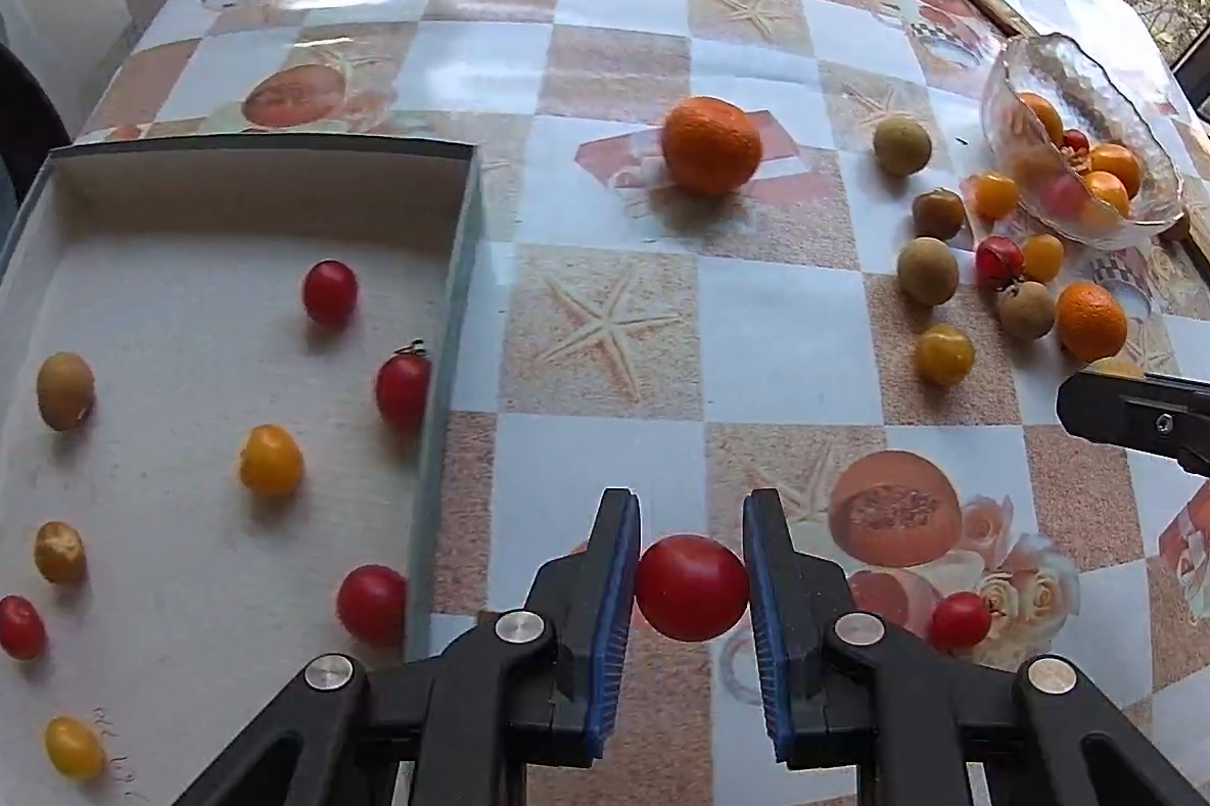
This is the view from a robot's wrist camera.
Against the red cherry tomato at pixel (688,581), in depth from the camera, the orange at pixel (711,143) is farther.
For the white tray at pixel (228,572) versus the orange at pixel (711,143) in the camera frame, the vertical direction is down.
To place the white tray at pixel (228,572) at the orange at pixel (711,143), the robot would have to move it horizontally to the right in the image.
